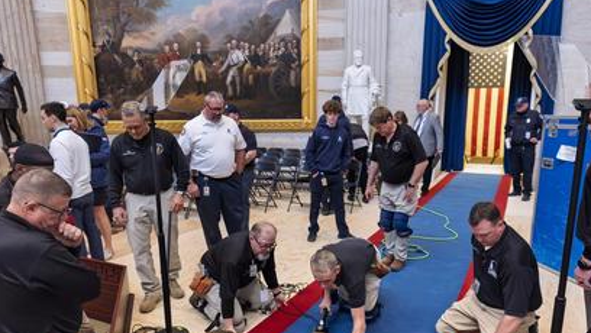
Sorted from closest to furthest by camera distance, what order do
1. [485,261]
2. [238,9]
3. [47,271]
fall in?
[47,271] < [485,261] < [238,9]

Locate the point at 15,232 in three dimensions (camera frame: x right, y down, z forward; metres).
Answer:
(-1.21, 0.28, 1.81)

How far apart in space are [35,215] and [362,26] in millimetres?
8431

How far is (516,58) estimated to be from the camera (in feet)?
30.2

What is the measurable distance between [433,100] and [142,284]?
725 centimetres

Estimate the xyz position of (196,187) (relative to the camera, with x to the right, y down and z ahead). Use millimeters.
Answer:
(-965, 200, 4047)

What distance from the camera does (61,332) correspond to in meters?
2.01

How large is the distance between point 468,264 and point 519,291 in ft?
7.18

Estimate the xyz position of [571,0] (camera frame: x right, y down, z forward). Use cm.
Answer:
(507, -305, 741)

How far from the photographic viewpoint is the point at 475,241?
3.02 metres

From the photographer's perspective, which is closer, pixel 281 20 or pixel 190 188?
pixel 190 188

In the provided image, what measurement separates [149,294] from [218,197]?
1.16m

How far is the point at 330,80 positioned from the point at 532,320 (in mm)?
7273

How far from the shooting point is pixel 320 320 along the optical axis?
3562 mm

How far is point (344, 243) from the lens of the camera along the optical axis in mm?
3311

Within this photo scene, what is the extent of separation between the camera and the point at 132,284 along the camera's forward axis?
4.64 metres

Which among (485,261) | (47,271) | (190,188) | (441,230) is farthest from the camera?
(441,230)

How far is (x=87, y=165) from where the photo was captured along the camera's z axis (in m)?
4.18

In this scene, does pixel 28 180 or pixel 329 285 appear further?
pixel 329 285

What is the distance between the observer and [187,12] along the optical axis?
939 centimetres

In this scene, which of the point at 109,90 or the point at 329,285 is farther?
the point at 109,90

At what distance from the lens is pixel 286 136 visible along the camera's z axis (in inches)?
390

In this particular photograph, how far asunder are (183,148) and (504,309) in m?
3.18
